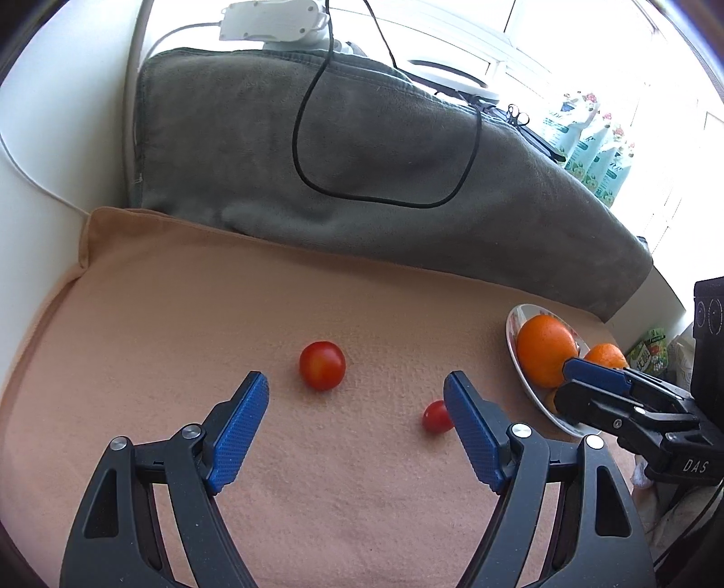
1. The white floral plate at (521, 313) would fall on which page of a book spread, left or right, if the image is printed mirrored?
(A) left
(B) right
A
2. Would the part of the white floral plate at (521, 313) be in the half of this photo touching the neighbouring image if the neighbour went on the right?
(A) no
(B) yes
B
